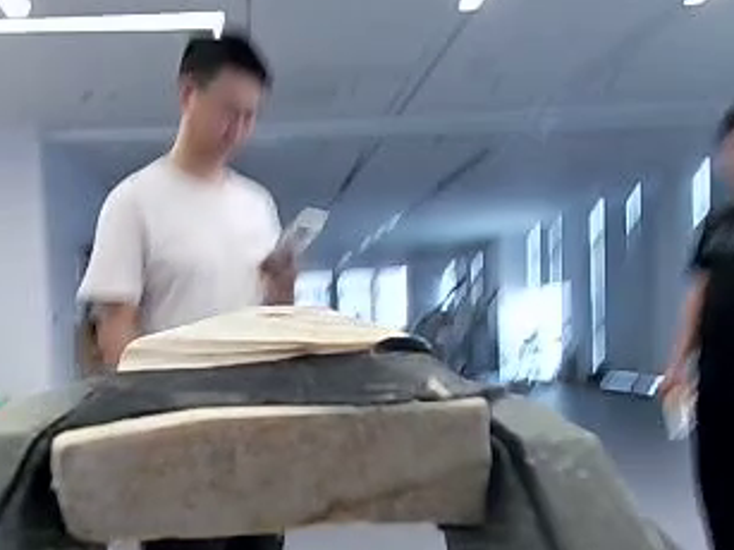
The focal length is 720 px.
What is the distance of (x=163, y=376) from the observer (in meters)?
0.085

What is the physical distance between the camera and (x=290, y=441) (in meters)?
0.072

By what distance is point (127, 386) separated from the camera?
0.080 metres

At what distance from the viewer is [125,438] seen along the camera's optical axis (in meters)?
0.070

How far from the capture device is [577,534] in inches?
2.47

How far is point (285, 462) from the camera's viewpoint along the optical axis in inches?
2.85

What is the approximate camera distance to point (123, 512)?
0.071 metres

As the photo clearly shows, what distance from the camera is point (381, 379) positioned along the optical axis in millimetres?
82

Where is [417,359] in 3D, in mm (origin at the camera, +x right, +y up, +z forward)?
(6, -11, 91)

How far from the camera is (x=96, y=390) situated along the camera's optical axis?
79 millimetres
